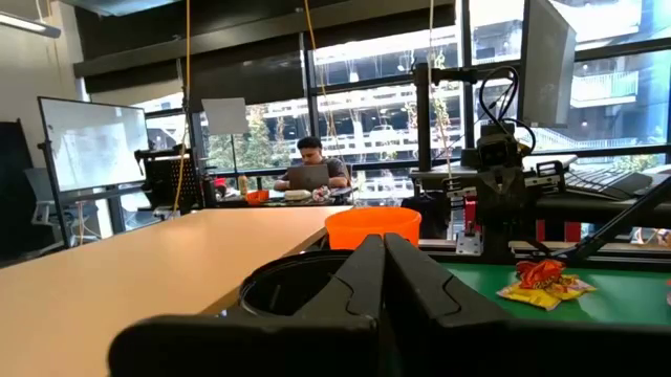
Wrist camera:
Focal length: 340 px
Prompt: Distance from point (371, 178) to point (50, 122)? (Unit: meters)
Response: roughly 3.10 meters

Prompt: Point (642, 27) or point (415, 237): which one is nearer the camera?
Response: point (415, 237)

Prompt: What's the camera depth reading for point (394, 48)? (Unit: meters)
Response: roughly 3.25 meters

